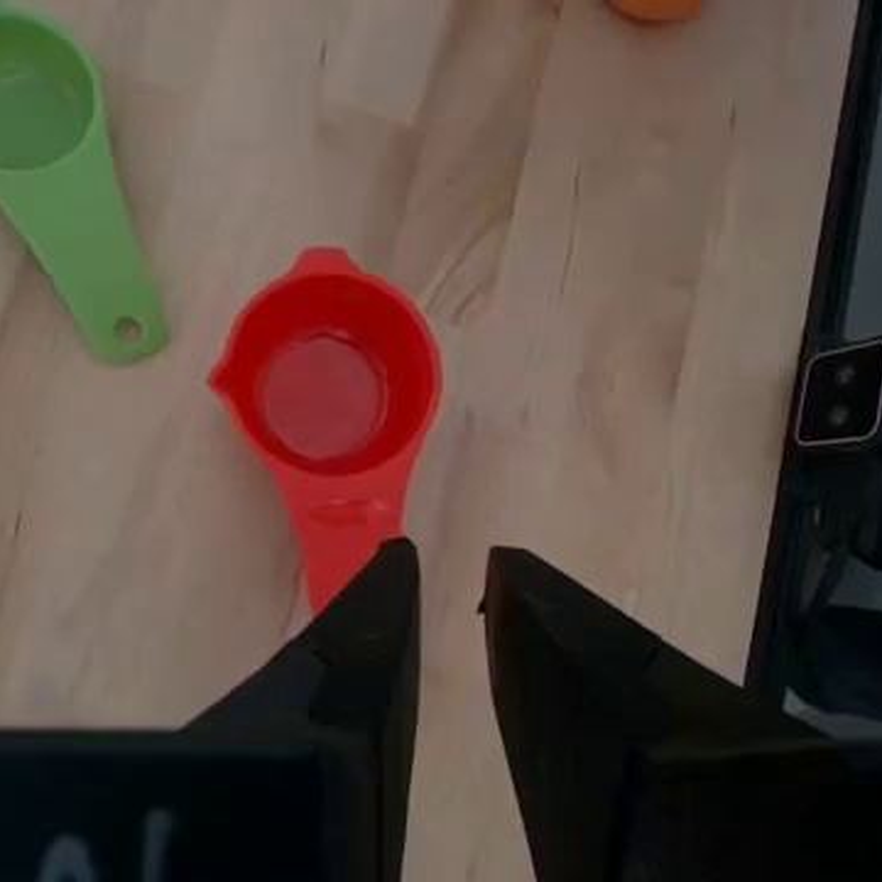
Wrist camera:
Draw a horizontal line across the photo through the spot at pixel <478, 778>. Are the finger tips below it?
No.
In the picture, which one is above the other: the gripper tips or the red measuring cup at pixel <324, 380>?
The red measuring cup at pixel <324, 380> appears above the gripper tips in the picture.
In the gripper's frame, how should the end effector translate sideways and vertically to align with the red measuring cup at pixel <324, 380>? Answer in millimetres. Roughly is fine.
To center the red measuring cup at pixel <324, 380> on the tool axis, the gripper moves 38 mm left and 27 mm down.
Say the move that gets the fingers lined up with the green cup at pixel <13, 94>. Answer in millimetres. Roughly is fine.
Move 157 mm left and 81 mm up to align with the green cup at pixel <13, 94>.
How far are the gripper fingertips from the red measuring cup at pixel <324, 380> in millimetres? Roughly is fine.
Something like 216 mm.
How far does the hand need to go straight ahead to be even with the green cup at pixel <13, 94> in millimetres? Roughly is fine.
I'd say 234 mm.
